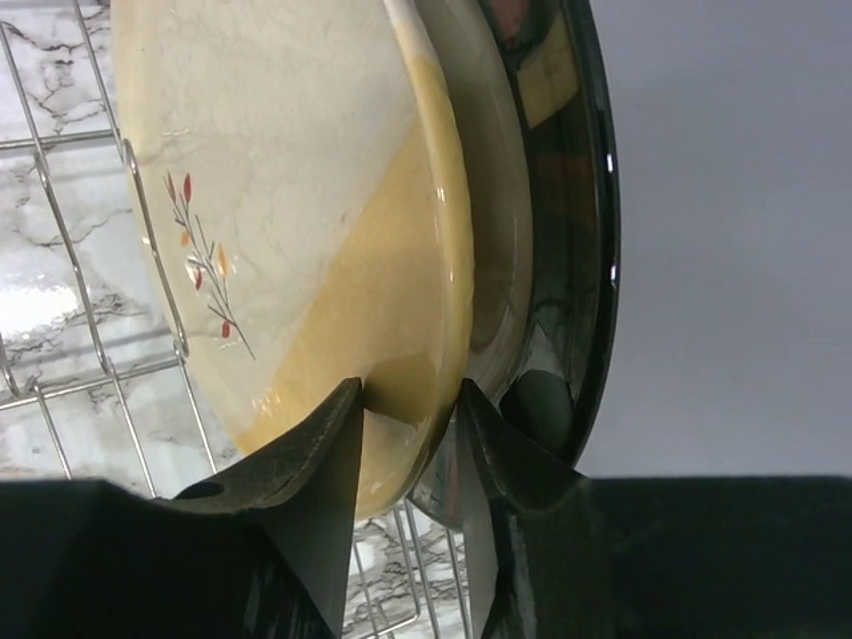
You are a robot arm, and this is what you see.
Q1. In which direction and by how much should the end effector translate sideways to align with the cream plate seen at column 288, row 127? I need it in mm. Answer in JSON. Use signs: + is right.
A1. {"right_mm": -36}

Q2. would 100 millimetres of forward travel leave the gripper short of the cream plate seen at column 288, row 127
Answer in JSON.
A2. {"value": false}

